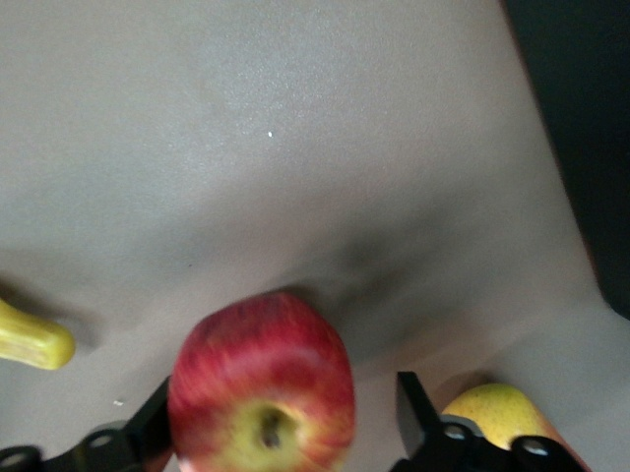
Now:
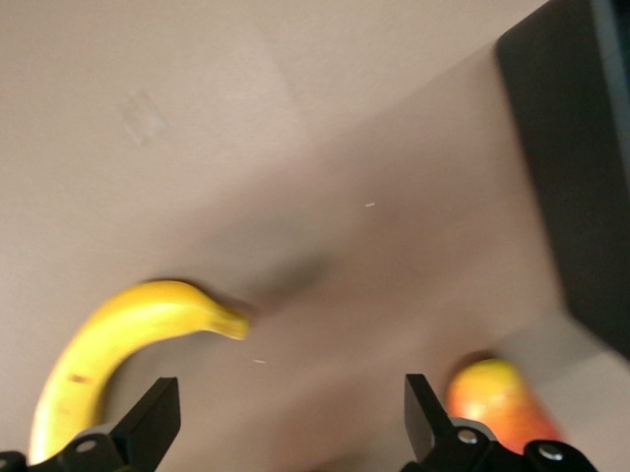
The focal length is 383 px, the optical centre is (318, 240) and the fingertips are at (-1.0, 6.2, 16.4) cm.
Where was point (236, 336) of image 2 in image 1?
[45, 363]
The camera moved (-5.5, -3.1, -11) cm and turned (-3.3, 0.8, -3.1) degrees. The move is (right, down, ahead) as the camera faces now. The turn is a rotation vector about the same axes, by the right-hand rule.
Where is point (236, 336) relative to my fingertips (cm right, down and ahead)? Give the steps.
In image 1: (45, 363)
Lens distortion: small
With the camera's turn undone = (45, 363) rotated by (3.3, -0.8, 3.1) degrees = (36, 325)
Shift in x = 36 - 236 = -200 px
Pixels from centre = 36 - 318 = -282 px
Depth = (focal length * move right - pixels from centre * move ahead) / shift = (383 * (-5.5) - (-282) * (-11)) / (-200) = (-2106.5 - 3102) / (-200) = -5208.5 / (-200) = 26.0 cm
Right of the camera = (x - centre x) * depth / focal length = (236 - 318) * 26.0 / 383 = -5.6 cm
Down from the camera = (y - centre y) * depth / focal length = (336 - 240) * 26.0 / 383 = 6.5 cm
Offset = (right, down, depth) - fingertips = (-5.6, 6.5, 26.0) - (-1.0, 6.2, 16.4) = (-4.6, 0.3, 9.6) cm
Between the fingers? no
